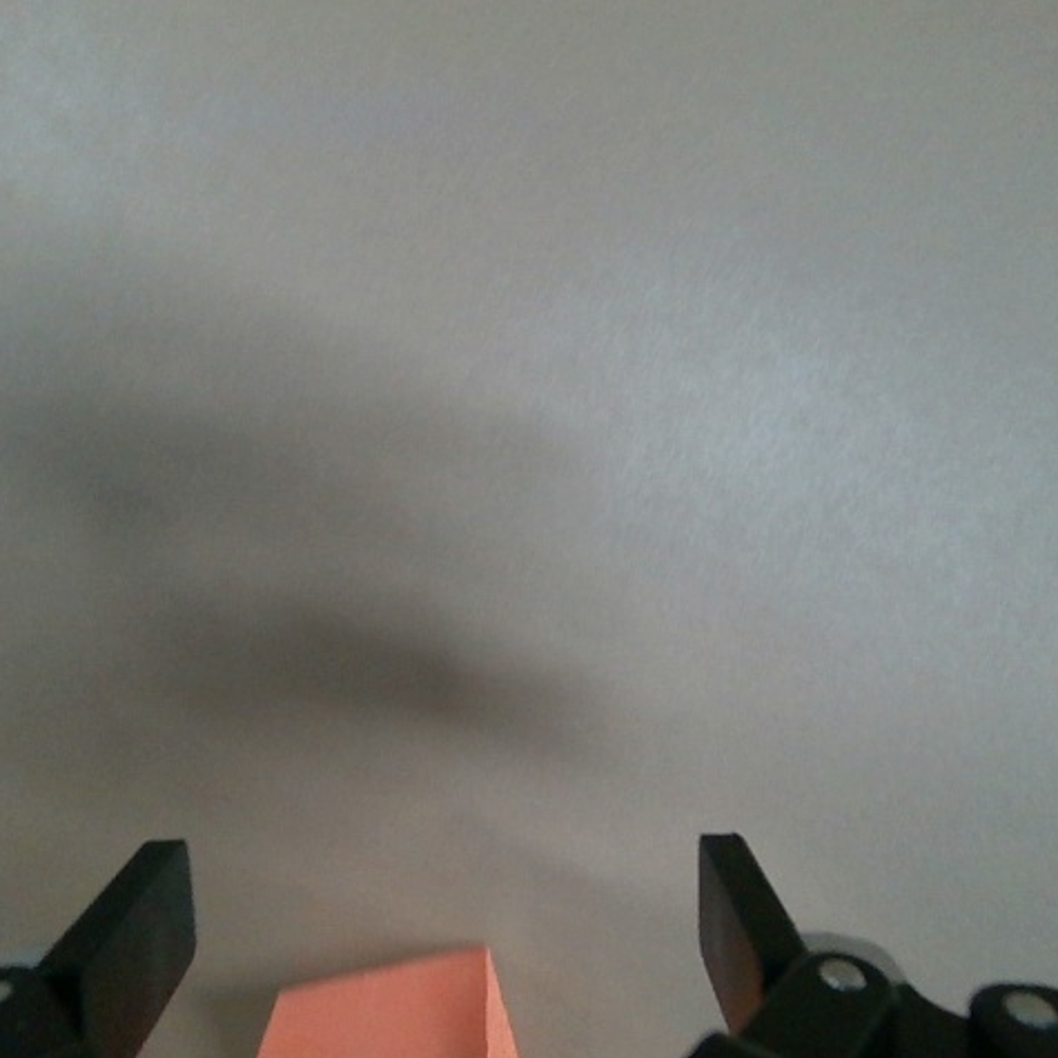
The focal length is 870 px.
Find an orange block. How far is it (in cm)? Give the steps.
Location: (433, 1010)
Opposite edges: (277, 1005), (502, 1005)
Apparent span = 502 − 277 = 225 px
Physical span ≈ 6.1 cm
Depth = focal length × physical span ÷ apparent span = 870 × 6.1 ÷ 225 = 23.6 cm
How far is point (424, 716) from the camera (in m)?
0.231
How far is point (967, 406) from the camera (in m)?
0.221
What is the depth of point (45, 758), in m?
0.232
